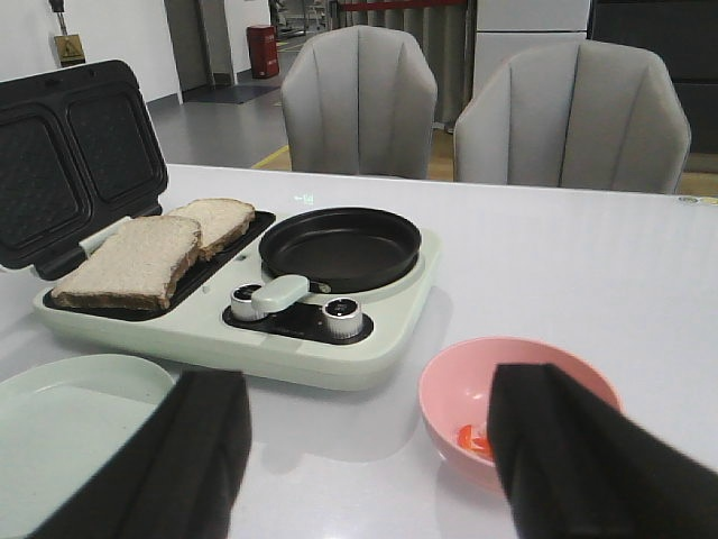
Input: Can you tell me which is farther away, the spot at <421, 494> or the spot at <258, 374>?
[A] the spot at <258, 374>
[B] the spot at <421, 494>
Output: A
Input: For this image, determine the depth of the spot at <635, 147>.
[A] 116.3 centimeters
[B] 177.5 centimeters
Output: A
Input: In this picture, how far from the camera is the spot at <63, 510>?
[A] 12.2 centimeters
[B] 7.2 centimeters
Output: B
Input: Estimate the distance between the camera and the spot at <609, 418>.
[A] 8.8 centimeters
[B] 6.0 centimeters
Output: A
Input: In this picture, how far from the camera is the spot at <89, 118>?
[A] 178.6 centimeters
[B] 60.2 centimeters
[C] 103.7 centimeters
Output: B
Input: Quick check: how far is the spot at <635, 147> from the spot at <505, 80>?
[A] 31.6 centimeters
[B] 64.4 centimeters
[C] 15.5 centimeters
Output: A
Input: What depth does the camera see the spot at <505, 80> at?
[A] 70.8 centimeters
[B] 126.5 centimeters
[C] 403.4 centimeters
[D] 225.9 centimeters
Output: B
Input: how far the spot at <89, 118> from the spot at <258, 374>
[A] 24.5 centimeters
[B] 35.3 centimeters
Output: B
